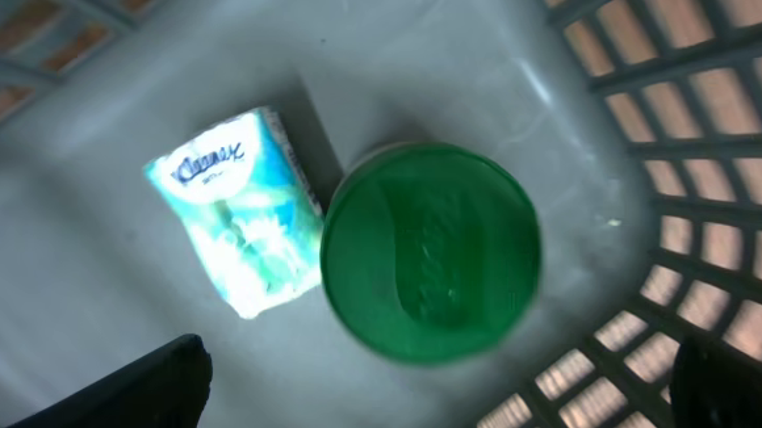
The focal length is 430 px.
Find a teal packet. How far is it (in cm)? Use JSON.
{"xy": [227, 179], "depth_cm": 16.4}
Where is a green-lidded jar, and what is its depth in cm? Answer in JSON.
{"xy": [430, 248], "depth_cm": 12.0}
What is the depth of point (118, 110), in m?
0.180
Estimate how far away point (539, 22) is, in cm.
18.5
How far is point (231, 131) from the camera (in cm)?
16.3
